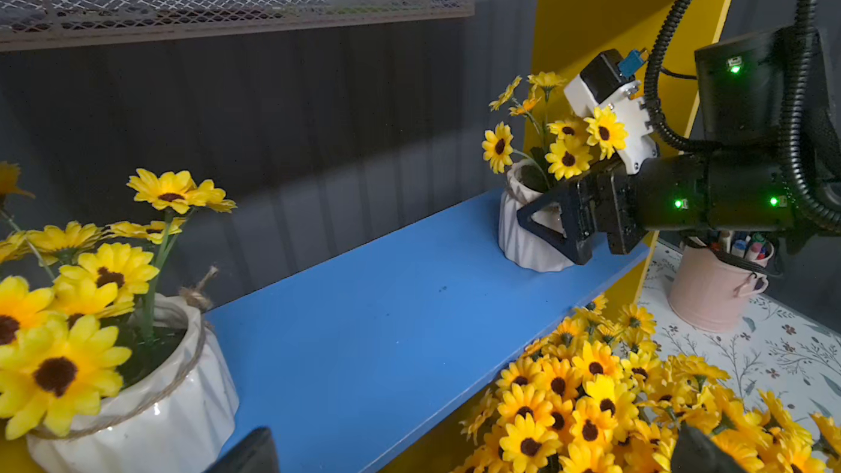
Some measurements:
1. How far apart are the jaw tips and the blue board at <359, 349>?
approx. 254 mm
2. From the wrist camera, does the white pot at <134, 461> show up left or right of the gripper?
left
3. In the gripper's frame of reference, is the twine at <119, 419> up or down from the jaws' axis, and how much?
down 89 mm
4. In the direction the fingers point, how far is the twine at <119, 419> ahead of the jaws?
approx. 76 mm
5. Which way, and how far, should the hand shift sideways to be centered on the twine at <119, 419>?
left 179 mm
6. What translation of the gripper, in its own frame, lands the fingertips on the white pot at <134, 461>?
left 179 mm; down 116 mm; forward 73 mm
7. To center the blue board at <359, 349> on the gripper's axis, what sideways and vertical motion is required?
left 92 mm; down 148 mm
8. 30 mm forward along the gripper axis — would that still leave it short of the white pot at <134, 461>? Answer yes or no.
yes
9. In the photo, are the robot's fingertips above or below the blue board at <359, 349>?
below
